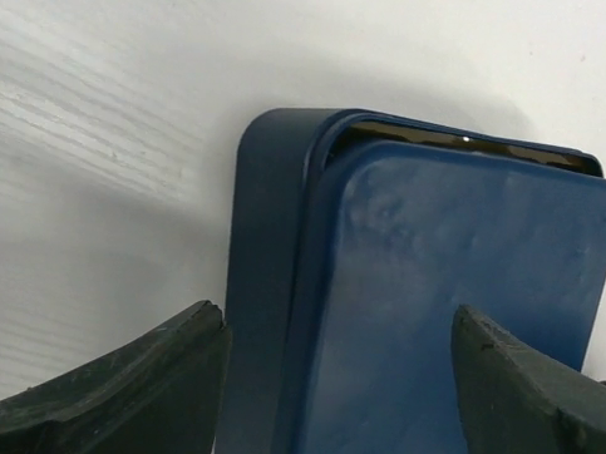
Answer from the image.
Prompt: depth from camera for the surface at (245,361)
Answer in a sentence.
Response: The picture puts the surface at (245,361) at a depth of 215mm.

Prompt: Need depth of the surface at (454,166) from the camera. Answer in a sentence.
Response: The picture puts the surface at (454,166) at a depth of 199mm.

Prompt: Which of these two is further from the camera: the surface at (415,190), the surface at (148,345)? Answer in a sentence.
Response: Between the surface at (415,190) and the surface at (148,345), the greater distance from the camera belongs to the surface at (415,190).

